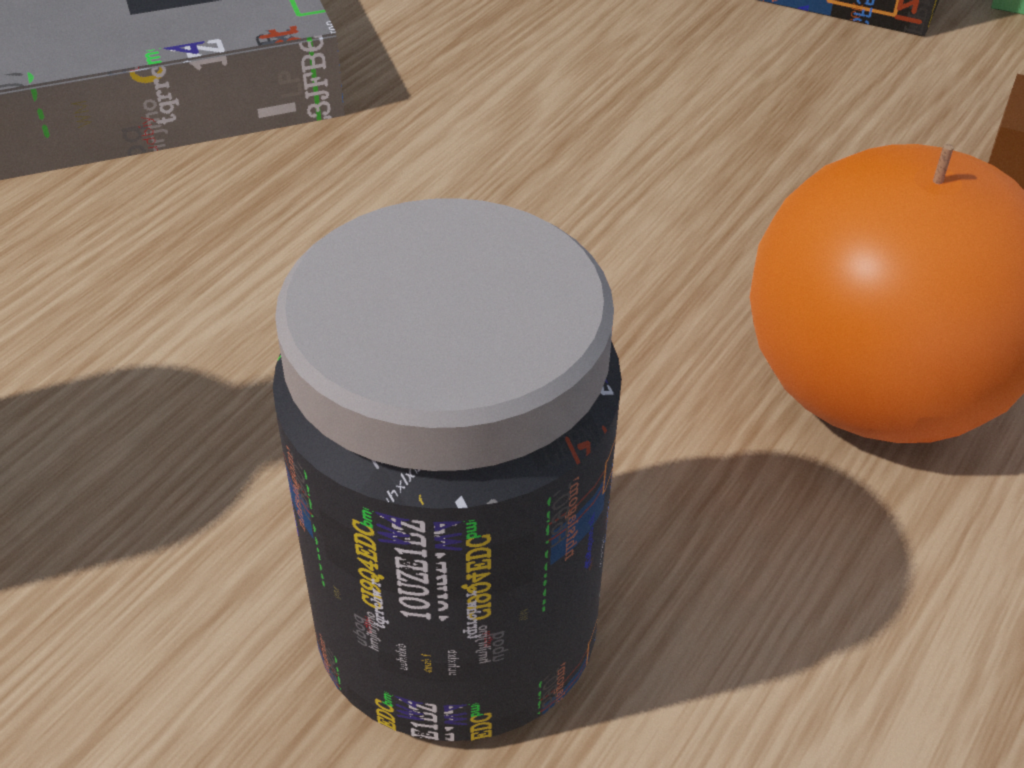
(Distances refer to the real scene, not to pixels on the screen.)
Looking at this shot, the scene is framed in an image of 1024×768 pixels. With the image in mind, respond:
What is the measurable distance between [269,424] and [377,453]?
14.3 cm

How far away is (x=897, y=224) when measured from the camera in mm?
307

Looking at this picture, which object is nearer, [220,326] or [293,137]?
[220,326]

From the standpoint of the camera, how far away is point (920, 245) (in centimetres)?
30.3

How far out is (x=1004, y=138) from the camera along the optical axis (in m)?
0.42

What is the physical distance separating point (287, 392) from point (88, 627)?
109mm

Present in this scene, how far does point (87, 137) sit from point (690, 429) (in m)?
0.23

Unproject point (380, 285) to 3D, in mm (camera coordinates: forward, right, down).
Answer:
(234, -24, -18)

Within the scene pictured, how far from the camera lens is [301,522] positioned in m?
0.25

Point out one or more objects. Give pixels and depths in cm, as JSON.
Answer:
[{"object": "jar", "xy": [449, 459], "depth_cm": 21.8}]

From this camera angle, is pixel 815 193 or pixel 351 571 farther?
pixel 815 193

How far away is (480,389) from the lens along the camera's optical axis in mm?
216

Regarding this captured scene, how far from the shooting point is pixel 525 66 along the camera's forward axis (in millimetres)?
486

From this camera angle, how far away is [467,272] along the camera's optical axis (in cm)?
23.7

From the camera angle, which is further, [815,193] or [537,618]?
[815,193]

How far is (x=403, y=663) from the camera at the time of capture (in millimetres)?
261

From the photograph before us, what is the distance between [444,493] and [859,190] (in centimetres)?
15.1

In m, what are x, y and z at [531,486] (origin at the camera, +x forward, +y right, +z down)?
(0.226, 0.003, 0.018)
